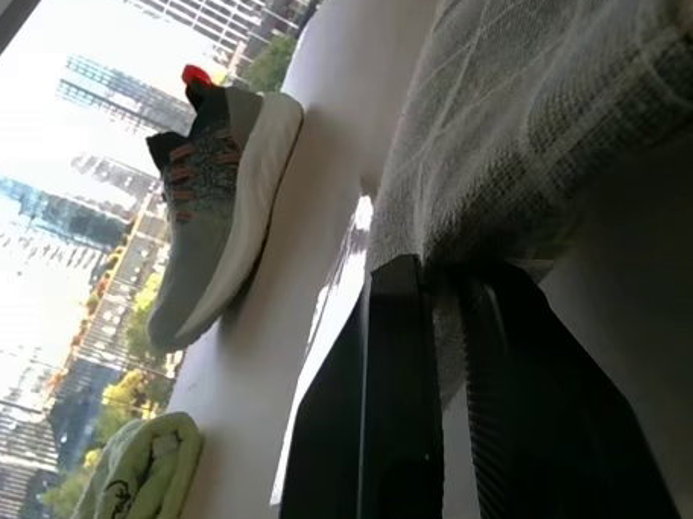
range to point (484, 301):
7.5 centimetres
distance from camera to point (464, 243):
8.4 centimetres
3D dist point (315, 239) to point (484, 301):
30.7 centimetres
